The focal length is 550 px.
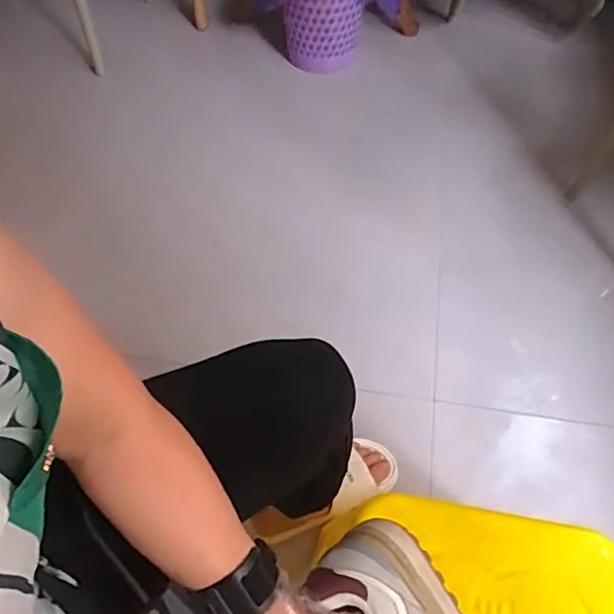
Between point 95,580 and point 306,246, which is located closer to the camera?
point 95,580

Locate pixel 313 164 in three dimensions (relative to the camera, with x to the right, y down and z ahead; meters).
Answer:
(0.016, -0.347, 1.350)

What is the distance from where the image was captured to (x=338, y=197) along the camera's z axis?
1349 millimetres

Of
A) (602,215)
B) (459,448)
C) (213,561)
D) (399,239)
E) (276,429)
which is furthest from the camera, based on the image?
(399,239)

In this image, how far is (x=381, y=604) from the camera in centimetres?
39.0

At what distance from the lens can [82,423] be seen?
337 millimetres

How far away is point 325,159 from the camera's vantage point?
134.4 centimetres

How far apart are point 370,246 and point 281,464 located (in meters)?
0.906

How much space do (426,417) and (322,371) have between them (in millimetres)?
455

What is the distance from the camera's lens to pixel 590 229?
104.8 cm

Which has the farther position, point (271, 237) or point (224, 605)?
point (271, 237)

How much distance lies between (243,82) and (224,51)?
0.370ft

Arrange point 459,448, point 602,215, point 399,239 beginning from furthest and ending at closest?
point 399,239, point 602,215, point 459,448

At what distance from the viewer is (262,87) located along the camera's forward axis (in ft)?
4.572

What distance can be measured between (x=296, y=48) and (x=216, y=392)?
1062mm

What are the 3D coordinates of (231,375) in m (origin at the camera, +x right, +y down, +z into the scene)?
(-0.065, 0.059, 0.477)

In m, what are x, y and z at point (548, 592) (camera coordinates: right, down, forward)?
(0.209, 0.248, 0.477)

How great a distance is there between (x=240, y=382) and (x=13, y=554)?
0.252 m

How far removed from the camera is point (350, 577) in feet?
1.307

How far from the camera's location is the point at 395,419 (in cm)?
89.2

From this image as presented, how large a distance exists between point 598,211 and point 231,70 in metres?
0.971

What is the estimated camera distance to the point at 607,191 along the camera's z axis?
1.071m

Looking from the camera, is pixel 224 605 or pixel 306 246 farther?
pixel 306 246
